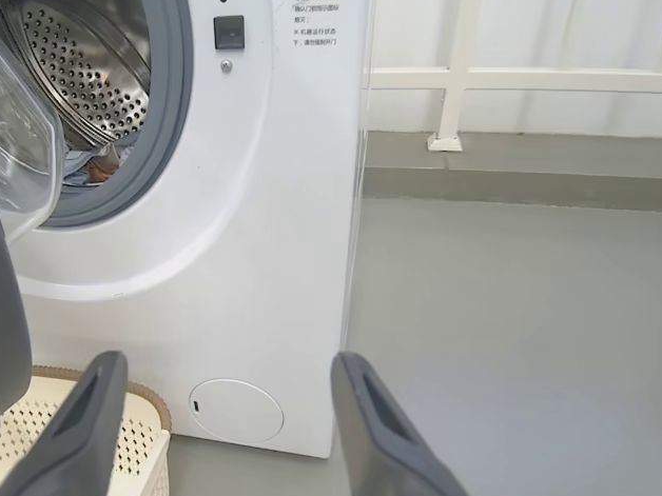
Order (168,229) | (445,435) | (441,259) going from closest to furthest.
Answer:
1. (168,229)
2. (445,435)
3. (441,259)

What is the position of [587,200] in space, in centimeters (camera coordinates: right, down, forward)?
(50.0, -9.1, 116.8)

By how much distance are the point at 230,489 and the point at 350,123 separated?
0.401 metres

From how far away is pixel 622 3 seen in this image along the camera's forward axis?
1.088 m

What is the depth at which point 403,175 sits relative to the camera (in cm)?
114.4

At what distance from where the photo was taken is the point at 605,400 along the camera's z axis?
0.700 meters

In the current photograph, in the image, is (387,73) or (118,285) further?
(387,73)

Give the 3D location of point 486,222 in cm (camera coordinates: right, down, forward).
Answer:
(29.4, -4.7, 110.2)

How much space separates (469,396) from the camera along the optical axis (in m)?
0.689

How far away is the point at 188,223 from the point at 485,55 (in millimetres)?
893

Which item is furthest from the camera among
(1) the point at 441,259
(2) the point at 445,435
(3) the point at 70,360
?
(1) the point at 441,259

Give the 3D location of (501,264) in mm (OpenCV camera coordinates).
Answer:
(284, 31, 969)

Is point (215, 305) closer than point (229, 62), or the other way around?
point (229, 62)

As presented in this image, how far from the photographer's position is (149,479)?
38.8 cm

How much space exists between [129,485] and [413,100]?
0.967 m

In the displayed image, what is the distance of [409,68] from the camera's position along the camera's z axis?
1118 mm

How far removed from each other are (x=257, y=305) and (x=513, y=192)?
842 millimetres

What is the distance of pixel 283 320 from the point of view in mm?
462

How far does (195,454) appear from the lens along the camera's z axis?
1.859 feet

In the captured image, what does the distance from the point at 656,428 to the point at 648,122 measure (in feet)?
2.623

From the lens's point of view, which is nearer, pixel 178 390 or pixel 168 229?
pixel 168 229

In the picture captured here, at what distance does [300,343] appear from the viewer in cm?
47.3

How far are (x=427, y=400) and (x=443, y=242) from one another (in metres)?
0.414
